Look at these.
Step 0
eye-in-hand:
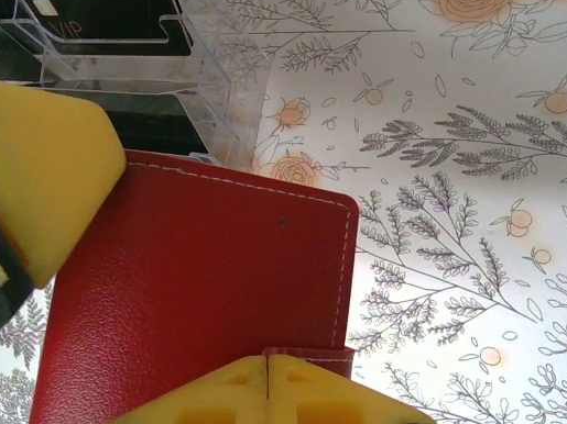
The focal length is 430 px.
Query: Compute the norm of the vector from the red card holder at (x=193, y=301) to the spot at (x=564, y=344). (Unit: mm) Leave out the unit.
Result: 194
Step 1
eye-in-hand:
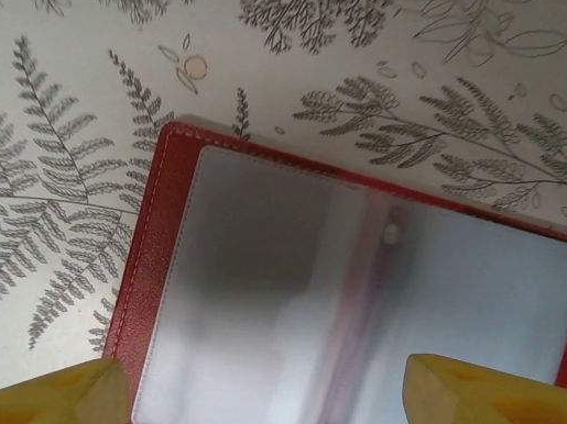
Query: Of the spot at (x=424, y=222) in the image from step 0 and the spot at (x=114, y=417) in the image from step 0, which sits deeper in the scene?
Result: spot at (x=424, y=222) in the image from step 0
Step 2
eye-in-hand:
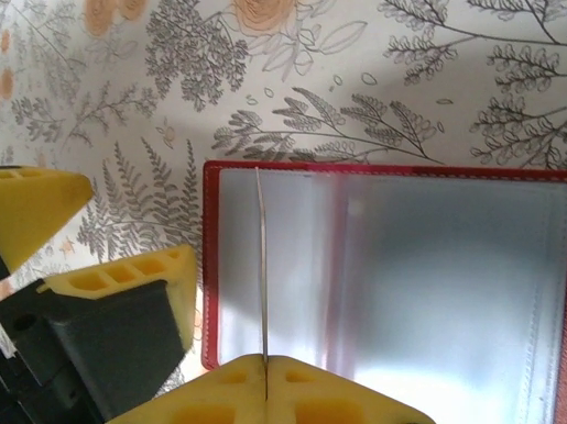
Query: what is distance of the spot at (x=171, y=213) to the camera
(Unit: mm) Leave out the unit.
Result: 235
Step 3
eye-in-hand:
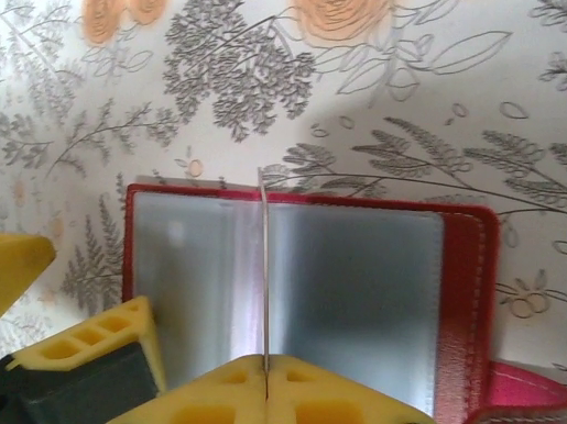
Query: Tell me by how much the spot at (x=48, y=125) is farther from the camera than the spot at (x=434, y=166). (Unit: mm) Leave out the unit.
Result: 134
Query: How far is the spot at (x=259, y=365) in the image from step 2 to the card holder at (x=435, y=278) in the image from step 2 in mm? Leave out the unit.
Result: 83
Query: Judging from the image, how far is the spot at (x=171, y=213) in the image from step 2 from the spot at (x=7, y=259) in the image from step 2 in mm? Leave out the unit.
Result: 87
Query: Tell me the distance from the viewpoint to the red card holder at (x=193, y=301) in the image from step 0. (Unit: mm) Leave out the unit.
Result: 95
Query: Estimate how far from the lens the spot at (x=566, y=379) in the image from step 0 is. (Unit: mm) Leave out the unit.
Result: 206
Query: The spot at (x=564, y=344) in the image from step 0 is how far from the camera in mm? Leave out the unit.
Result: 207
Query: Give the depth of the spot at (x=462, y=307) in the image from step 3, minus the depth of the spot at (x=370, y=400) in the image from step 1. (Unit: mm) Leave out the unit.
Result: -31
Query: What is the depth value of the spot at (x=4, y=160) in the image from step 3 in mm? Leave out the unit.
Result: 299
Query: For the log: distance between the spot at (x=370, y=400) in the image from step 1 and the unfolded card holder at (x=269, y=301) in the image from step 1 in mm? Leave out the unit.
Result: 49
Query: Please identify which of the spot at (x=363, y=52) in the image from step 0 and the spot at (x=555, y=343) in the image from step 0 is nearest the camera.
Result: spot at (x=555, y=343) in the image from step 0
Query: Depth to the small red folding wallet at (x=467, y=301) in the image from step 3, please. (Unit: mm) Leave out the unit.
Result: 116
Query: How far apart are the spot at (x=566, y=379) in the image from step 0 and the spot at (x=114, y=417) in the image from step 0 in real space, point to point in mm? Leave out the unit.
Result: 206
